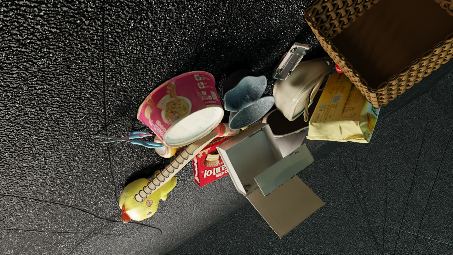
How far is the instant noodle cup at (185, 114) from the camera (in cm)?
66.9
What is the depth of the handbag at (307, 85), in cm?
93.7
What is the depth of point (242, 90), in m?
0.688
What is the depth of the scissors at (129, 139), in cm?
63.8
